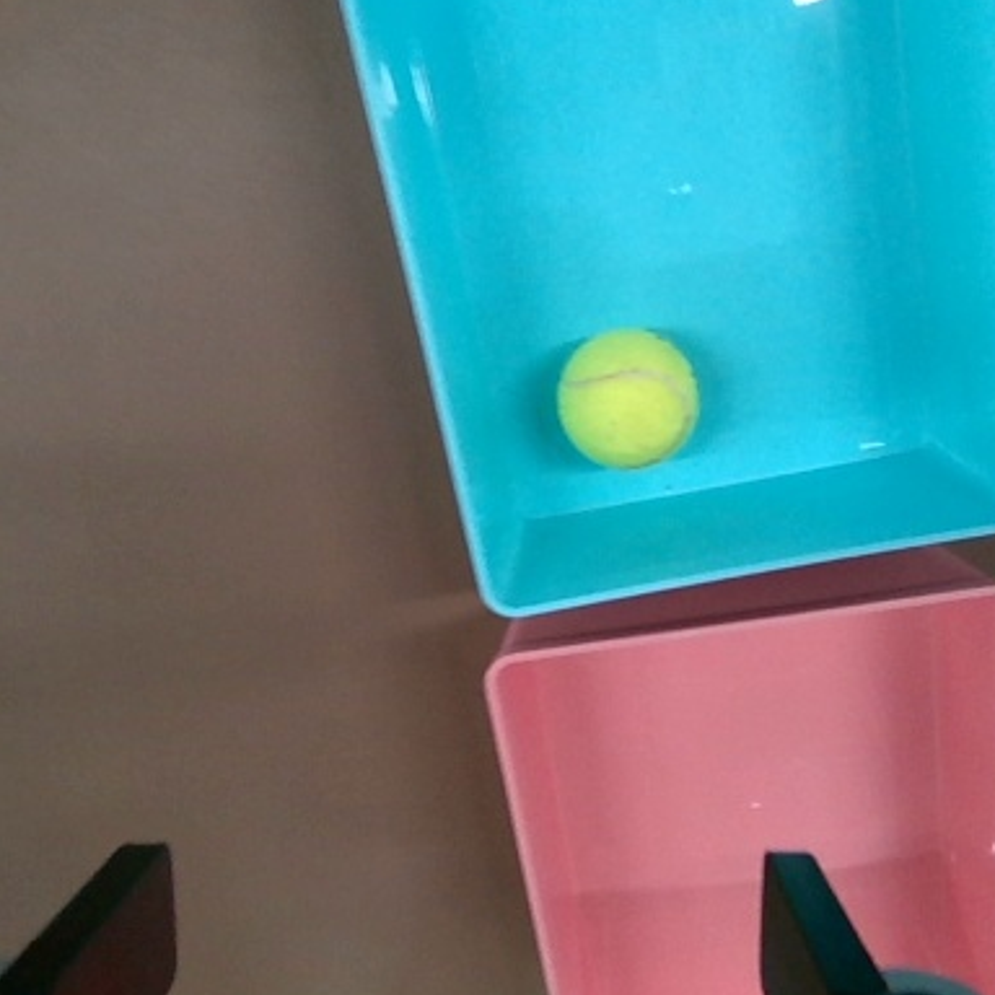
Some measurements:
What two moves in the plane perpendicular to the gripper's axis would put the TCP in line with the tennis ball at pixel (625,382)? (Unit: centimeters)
right: 5.1; up: 8.3
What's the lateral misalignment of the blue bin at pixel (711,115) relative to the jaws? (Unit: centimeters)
right: 9.3
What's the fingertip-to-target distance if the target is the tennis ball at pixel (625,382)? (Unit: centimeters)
31.4
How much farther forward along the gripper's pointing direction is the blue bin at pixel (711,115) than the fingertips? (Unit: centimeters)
33.0
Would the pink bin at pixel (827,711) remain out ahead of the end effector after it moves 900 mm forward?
no
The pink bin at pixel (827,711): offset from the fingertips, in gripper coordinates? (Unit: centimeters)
right: 17.6; down: 10.0; forward: 39.2
